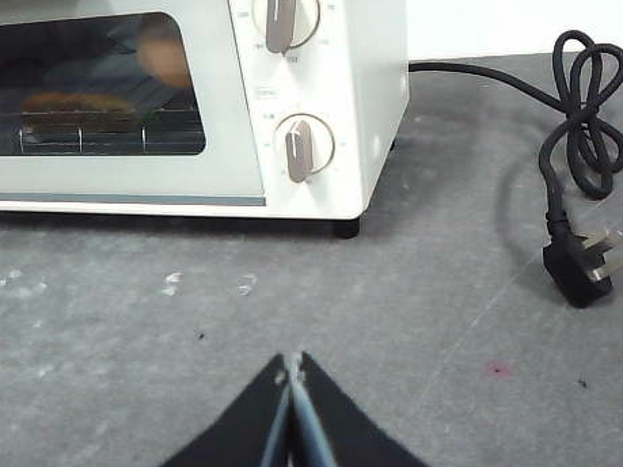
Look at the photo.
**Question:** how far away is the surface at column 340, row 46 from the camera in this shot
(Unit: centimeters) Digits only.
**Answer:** 32.6

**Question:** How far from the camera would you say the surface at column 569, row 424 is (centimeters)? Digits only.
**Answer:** 26.3

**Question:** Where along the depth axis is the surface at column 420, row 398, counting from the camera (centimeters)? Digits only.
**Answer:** 28.4

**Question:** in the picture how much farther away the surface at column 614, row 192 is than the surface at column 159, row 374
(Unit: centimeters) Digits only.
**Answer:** 10.8

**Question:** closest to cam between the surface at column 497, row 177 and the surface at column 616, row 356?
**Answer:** surface at column 616, row 356

